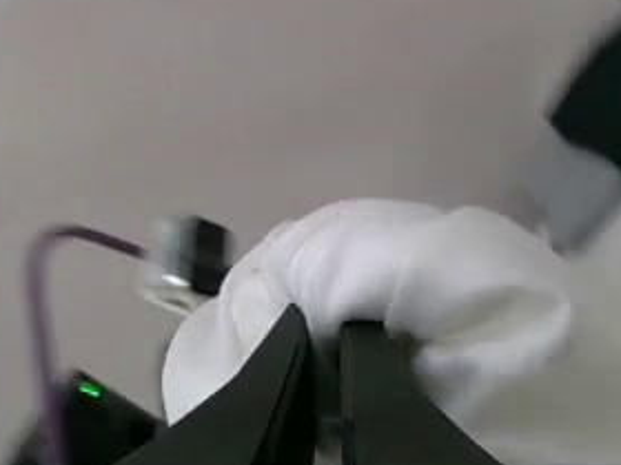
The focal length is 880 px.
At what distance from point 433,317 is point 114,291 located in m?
0.698

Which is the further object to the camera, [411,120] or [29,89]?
[411,120]

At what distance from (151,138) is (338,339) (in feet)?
2.335

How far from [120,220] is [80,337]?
111mm

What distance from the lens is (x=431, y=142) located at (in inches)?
35.82

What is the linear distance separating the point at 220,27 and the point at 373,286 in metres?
0.744

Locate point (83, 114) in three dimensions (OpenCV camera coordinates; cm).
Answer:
(-20.5, -10.8, 79.9)

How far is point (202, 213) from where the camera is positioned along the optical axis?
83.2 centimetres

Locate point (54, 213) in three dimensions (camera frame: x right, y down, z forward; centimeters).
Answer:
(-22.7, -1.7, 78.9)

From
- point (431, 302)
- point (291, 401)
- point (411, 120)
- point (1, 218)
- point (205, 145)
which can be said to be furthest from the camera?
point (411, 120)

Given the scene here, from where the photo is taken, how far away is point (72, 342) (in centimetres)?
78.9

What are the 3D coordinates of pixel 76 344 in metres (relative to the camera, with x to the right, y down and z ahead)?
(-0.207, 0.099, 0.790)

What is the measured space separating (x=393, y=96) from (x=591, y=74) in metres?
0.199

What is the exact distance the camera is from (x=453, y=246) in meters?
0.138

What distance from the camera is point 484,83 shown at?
36.62 inches

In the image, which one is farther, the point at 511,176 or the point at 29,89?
the point at 511,176

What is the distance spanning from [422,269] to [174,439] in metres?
0.055

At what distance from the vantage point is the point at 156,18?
82.2 cm

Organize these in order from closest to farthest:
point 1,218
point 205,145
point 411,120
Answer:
point 1,218, point 205,145, point 411,120

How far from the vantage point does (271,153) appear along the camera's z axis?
855 mm

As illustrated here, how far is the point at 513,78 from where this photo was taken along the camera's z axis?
3.092ft

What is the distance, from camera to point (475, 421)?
13.2cm

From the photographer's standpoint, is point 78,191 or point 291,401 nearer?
point 291,401
